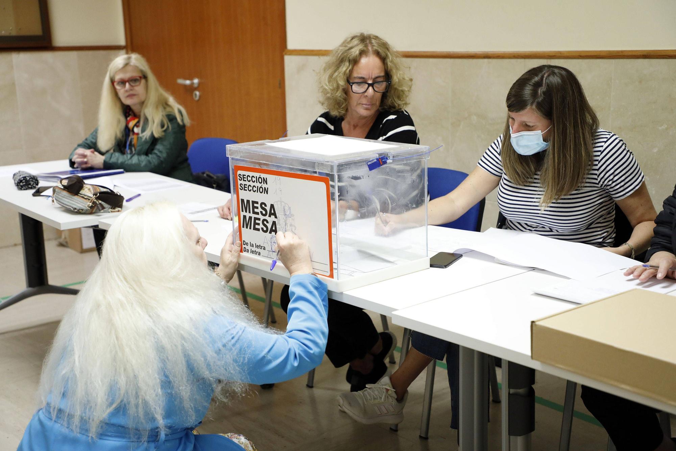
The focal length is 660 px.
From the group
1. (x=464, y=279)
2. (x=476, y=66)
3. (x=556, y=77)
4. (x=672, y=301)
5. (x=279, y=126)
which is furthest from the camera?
(x=279, y=126)

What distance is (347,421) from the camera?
245cm

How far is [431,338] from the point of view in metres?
2.02

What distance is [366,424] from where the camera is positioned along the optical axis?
2.41 metres

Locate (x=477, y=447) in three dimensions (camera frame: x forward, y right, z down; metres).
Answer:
(1.52, 0.32, 0.51)

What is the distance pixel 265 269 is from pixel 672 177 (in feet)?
6.14

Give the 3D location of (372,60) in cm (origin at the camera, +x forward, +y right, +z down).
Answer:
(262, 14, -65)

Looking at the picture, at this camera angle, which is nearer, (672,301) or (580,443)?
(672,301)

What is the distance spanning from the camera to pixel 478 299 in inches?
59.1

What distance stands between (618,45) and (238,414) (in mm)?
2169

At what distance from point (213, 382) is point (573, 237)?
133 cm

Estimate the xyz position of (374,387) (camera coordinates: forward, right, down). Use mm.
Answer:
(2291, 126, 558)

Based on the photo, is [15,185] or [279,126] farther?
[279,126]

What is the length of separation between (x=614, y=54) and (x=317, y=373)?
6.06ft

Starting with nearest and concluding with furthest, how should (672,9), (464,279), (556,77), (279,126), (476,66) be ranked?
(464,279)
(556,77)
(672,9)
(476,66)
(279,126)

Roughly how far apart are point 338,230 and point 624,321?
0.68 m

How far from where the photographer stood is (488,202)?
134 inches

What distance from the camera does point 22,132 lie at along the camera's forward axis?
16.2ft

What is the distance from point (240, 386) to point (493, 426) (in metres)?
1.21

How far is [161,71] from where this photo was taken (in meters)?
5.39

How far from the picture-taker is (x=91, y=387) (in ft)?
4.00

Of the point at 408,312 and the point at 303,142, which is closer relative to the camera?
the point at 408,312

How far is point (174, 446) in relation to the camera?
1.33 meters
